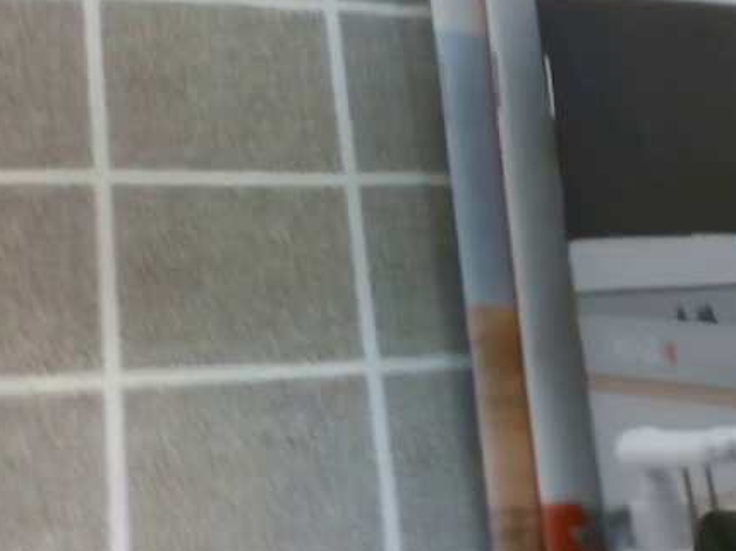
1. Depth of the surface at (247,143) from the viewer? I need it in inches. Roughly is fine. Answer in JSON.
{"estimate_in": 8}
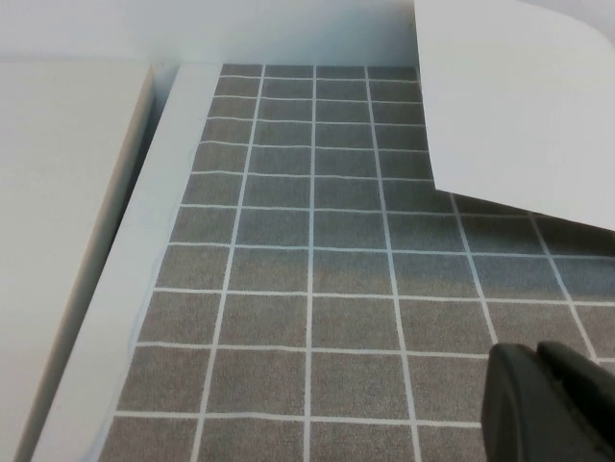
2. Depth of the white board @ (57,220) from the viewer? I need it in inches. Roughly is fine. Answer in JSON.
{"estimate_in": 15}
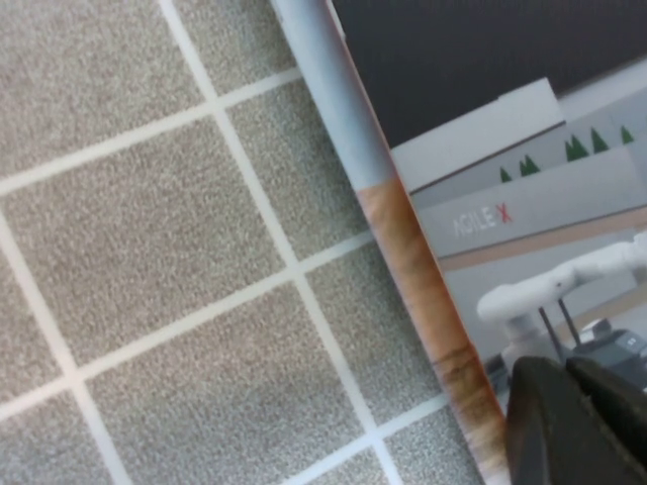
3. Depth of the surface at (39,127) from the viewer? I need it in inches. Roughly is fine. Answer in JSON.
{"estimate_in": 5}
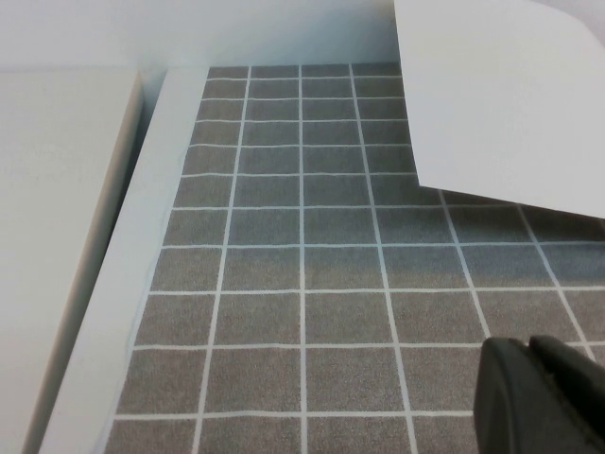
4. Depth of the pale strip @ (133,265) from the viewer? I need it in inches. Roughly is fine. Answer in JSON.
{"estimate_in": 14}
